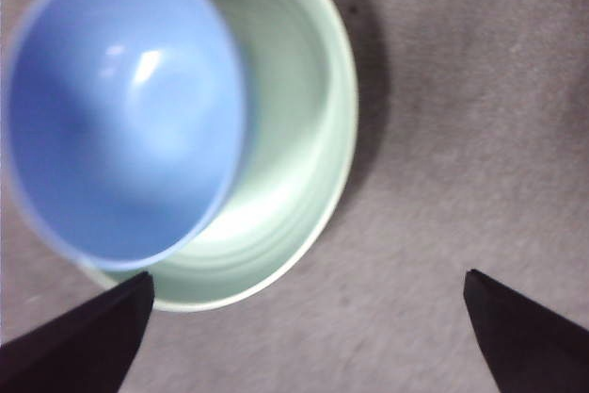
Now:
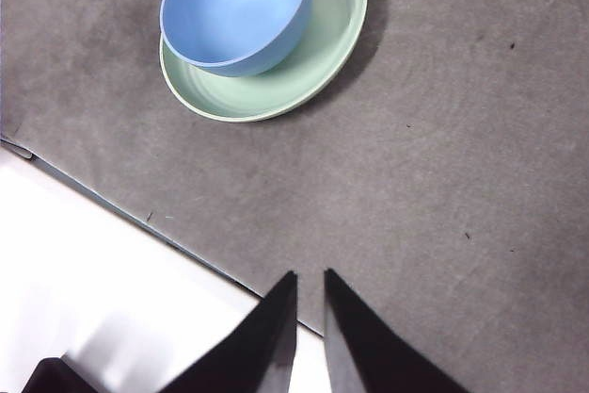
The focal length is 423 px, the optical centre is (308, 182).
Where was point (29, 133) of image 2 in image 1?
out of view
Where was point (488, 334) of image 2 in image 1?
out of view
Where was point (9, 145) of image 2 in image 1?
out of view
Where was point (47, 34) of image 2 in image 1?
out of view
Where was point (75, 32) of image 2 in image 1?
out of view
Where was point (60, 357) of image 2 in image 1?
out of view
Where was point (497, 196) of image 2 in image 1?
[374, 243]
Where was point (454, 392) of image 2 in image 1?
on the gripper
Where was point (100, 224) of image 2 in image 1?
out of view
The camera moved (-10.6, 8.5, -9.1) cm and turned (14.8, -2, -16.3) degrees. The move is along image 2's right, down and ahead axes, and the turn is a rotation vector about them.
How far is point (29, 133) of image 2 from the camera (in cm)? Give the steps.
Same point in image 1: out of view, so can't triangulate
Depth by eye ~ 45.9 cm
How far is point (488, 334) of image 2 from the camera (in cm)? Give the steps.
Same point in image 1: out of view, so can't triangulate
Depth by eye ~ 27.0 cm
